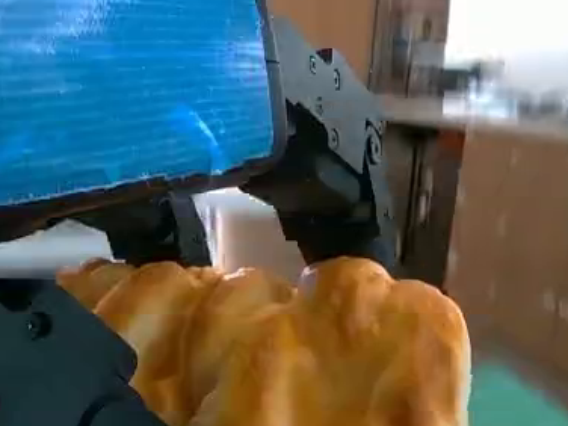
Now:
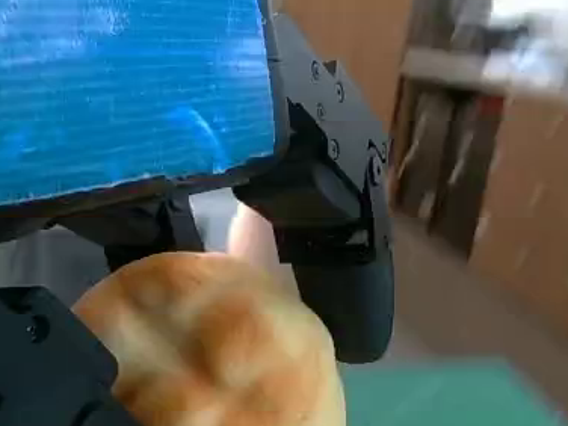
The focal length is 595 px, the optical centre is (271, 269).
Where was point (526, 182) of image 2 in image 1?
[491, 213]
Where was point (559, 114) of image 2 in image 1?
[517, 147]
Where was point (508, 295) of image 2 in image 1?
[482, 325]
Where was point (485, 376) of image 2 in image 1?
[487, 376]
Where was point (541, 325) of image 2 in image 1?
[518, 353]
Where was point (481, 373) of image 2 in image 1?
[482, 374]
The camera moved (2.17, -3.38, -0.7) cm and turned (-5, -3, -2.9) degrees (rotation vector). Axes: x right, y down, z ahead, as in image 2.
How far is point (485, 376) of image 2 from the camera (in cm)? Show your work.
In image 1: (487, 376)
Lens distortion: small
Without the rotation = (487, 376) rotated by (5, 3, 2.9) degrees = (515, 336)
Parallax in y = 336 - 376 = -40 px
Pixels from centre = 336 - 269 = 67 px
Depth = (focal length · move down - pixels from centre · move ahead) / parallax = (595 · (-3.38) - 67 · (-0.7)) / (-40) = (-2011.1 - (-46.9)) / (-40) = -1964.2 / (-40) = 49.1 cm
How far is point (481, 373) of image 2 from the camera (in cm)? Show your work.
In image 1: (482, 374)
Lens distortion: small
Without the rotation = (482, 374) rotated by (5, 3, 2.9) degrees = (511, 334)
Parallax in y = 334 - 373 = -39 px
Pixels from centre = 334 - 269 = 65 px
Depth = (focal length · move down - pixels from centre · move ahead) / parallax = (595 · (-3.38) - 65 · (-0.7)) / (-39) = (-2011.1 - (-45.5)) / (-39) = -1965.6 / (-39) = 50.4 cm
